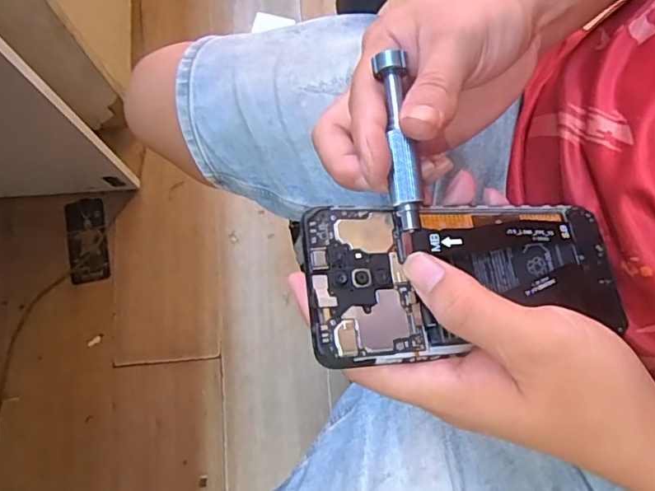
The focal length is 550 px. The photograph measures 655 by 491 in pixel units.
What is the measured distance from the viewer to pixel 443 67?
9.81 inches

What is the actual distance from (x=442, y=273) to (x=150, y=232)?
900 mm

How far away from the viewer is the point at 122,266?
1.035 metres

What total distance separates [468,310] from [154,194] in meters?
0.931

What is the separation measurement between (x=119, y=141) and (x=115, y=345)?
15.61 inches

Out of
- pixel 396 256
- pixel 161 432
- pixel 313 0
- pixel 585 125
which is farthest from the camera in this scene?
pixel 313 0

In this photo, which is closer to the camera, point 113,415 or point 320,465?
point 320,465

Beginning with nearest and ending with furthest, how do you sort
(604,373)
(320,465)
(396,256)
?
(604,373) → (396,256) → (320,465)

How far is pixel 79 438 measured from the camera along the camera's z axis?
0.958 metres

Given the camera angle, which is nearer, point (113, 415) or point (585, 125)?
point (585, 125)

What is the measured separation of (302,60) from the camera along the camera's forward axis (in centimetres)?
46.1

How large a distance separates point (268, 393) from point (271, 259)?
0.788ft

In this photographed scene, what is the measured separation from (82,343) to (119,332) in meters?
0.064

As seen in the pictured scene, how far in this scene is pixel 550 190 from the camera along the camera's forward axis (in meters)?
0.338

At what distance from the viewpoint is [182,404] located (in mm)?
963

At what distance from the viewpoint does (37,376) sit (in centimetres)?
98.2

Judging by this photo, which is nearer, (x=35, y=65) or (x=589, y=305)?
(x=589, y=305)

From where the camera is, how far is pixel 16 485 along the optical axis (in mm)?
940

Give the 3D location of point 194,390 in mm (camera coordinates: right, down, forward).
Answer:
(-233, 254, 968)

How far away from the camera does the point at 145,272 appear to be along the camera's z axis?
1036mm

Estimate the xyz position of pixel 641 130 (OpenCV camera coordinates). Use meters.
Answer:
(0.164, -0.060, 0.277)

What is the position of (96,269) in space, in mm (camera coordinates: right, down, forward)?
(-424, 45, 1030)
